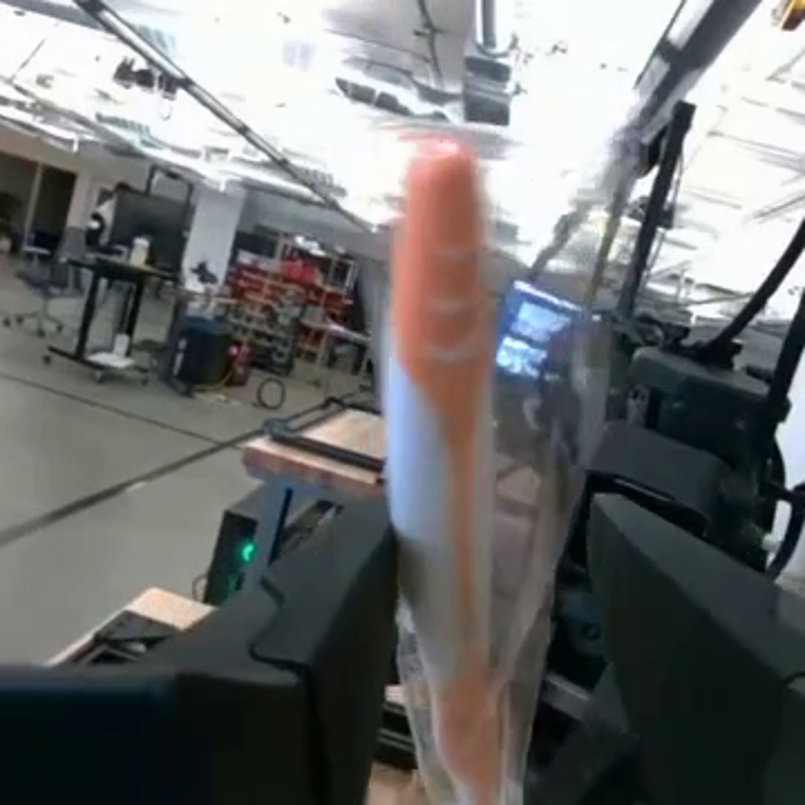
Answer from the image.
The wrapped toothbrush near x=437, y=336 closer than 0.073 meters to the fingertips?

Yes

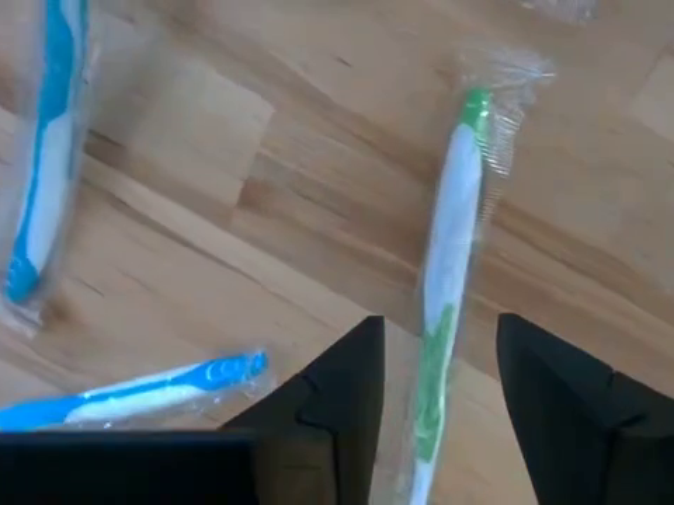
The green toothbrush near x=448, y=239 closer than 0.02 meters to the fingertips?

No

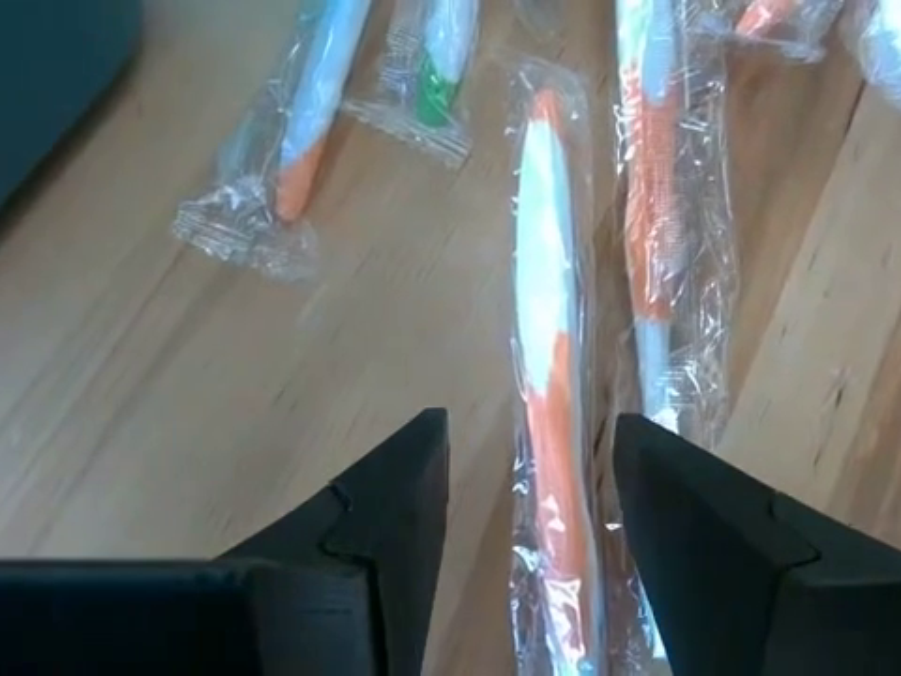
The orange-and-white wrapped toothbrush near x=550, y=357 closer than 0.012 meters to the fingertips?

No

